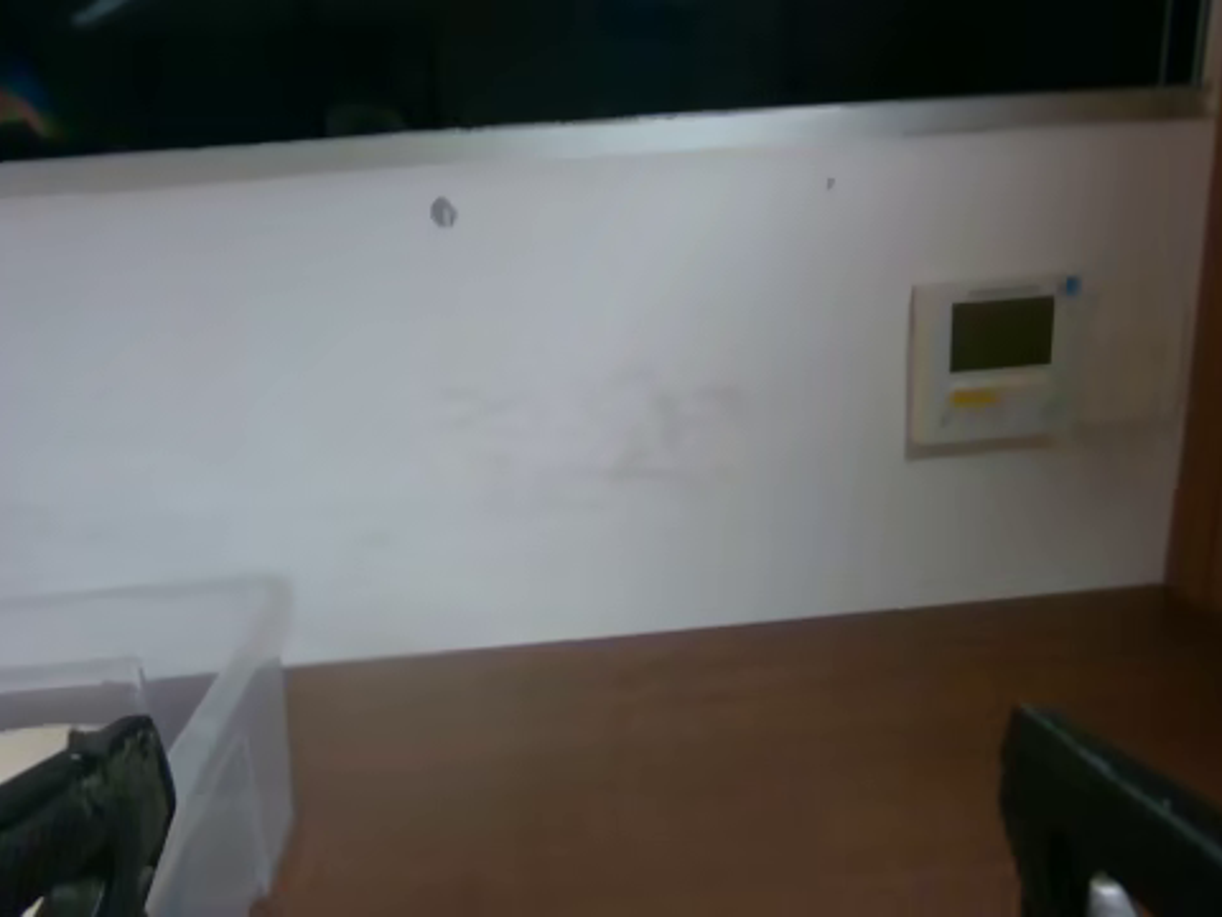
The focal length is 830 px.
Query: Test: the small thermostat panel width greater than 50mm?
1) Yes
2) No
Result: 1
